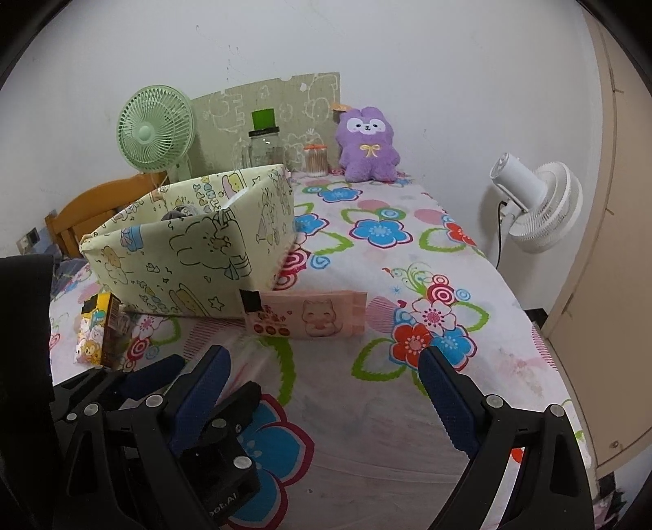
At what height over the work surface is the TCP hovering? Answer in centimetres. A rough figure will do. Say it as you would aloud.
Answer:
Four centimetres
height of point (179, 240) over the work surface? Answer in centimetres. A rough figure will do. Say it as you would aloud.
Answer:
Eight centimetres
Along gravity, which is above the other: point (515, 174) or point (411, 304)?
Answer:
Point (515, 174)
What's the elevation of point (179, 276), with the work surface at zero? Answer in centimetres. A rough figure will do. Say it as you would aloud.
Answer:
Five centimetres
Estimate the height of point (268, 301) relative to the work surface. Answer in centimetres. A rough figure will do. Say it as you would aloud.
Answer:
Three centimetres
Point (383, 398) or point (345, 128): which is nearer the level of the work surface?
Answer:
Point (383, 398)
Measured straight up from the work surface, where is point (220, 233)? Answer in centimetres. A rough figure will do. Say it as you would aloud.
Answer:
Nine centimetres
